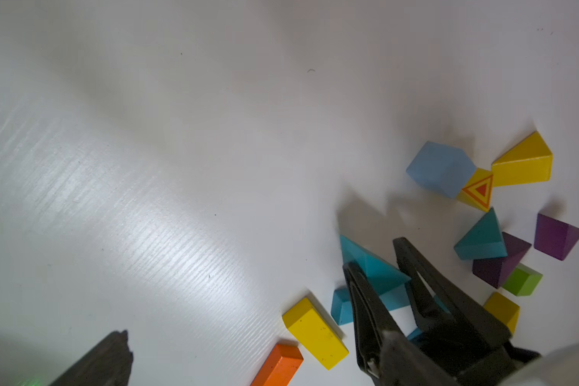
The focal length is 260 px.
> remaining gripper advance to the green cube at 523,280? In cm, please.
It's 17.1 centimeters.
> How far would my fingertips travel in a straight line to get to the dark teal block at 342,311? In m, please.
Around 0.178 meters to the dark teal block at 342,311.
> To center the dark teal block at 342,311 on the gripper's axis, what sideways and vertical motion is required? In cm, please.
To line the gripper up with the dark teal block at 342,311 in its own frame, it should move 8.2 centimeters to the right and 11.1 centimeters down.
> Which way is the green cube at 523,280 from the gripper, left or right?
Pretty sure it's right.
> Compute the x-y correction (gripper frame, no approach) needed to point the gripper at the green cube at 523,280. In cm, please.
In the gripper's frame, pointing the fingers straight at the green cube at 523,280 calls for a shift of 32.0 centimeters to the right and 13.0 centimeters down.
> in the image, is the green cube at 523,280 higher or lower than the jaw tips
The green cube at 523,280 is higher in the image.
